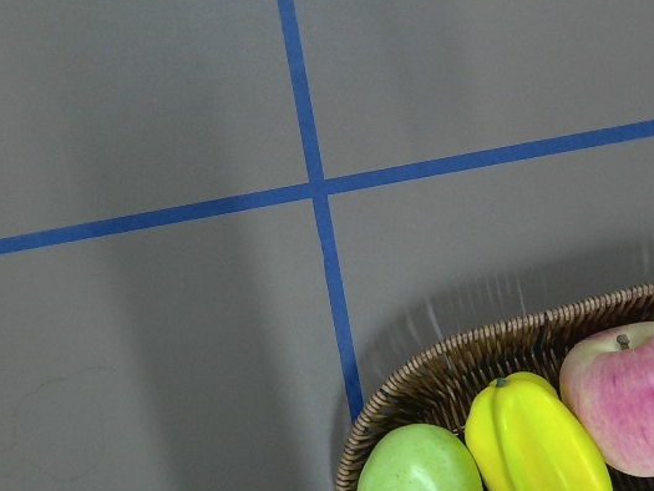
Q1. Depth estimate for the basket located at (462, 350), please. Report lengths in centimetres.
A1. Roughly 34.4cm.

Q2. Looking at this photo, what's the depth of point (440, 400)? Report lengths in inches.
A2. Roughly 14.7in.

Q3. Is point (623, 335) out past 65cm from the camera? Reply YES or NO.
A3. NO.

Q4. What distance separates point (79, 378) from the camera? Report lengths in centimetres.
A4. Roughly 38.6cm.

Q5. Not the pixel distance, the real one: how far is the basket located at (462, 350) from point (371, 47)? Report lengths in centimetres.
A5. Roughly 19.7cm.

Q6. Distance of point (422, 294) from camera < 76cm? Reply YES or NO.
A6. YES.

